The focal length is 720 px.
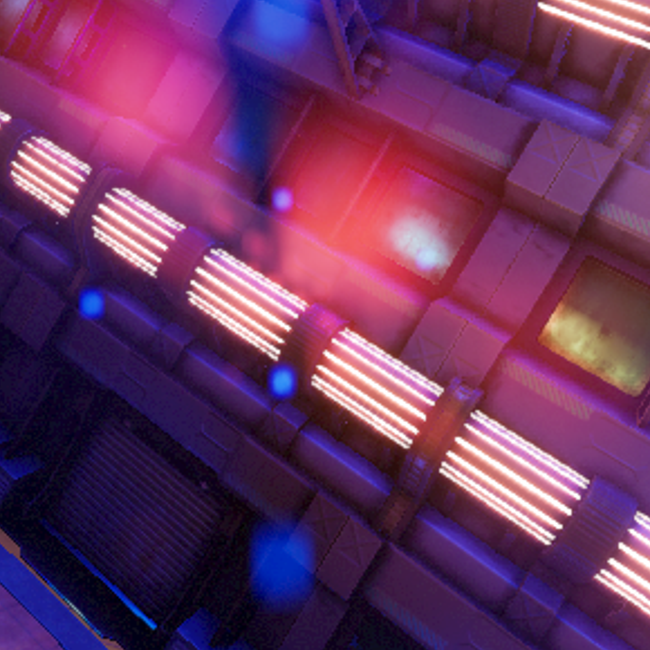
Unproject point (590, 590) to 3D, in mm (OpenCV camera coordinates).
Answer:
(2674, 2666, 7687)

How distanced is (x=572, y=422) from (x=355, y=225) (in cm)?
333

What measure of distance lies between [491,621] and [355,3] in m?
6.39

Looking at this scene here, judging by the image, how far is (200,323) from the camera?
9.12 metres

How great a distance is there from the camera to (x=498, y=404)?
7663mm

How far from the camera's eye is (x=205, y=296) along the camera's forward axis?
8.25 metres

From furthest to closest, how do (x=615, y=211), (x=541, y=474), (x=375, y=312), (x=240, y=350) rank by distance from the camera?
(x=240, y=350) > (x=375, y=312) > (x=615, y=211) > (x=541, y=474)

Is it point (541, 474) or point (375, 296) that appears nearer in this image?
point (541, 474)

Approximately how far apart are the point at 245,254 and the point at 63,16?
18.1 feet

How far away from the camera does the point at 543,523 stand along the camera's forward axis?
6.97 meters

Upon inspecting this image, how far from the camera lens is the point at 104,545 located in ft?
31.5

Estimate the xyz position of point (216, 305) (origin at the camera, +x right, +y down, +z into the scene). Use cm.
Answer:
(-127, -25, 821)

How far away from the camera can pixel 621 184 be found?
24.5 ft

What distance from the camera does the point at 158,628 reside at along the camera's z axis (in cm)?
887

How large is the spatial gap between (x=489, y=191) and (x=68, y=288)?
5.60 metres

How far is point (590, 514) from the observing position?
6727 millimetres

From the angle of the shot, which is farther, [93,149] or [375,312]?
[93,149]

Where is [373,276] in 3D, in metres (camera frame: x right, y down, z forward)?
(0.53, -0.58, 8.18)

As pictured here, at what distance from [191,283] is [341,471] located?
2.78 m

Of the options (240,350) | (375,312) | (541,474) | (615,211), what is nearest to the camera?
(541,474)

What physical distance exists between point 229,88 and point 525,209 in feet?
14.2

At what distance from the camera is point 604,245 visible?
26.0 feet

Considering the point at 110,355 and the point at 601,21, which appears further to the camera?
the point at 110,355
